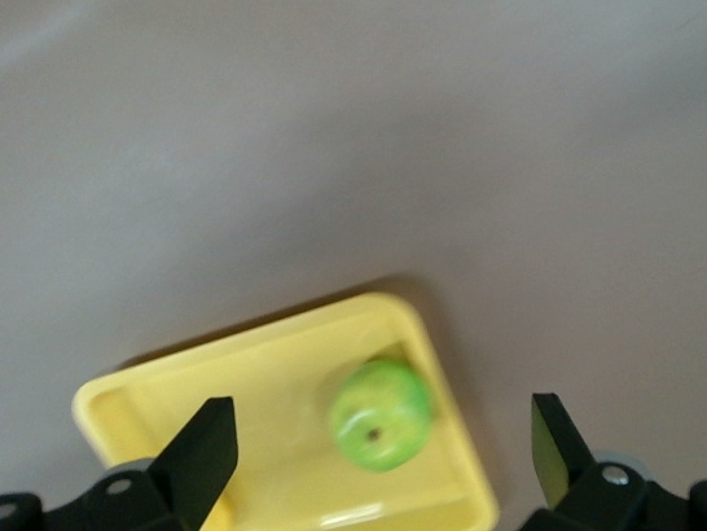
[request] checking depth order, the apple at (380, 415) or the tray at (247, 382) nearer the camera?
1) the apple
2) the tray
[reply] 1
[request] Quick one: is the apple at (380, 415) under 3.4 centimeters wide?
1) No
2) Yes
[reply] 1
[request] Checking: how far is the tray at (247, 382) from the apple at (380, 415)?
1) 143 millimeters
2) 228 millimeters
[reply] 1
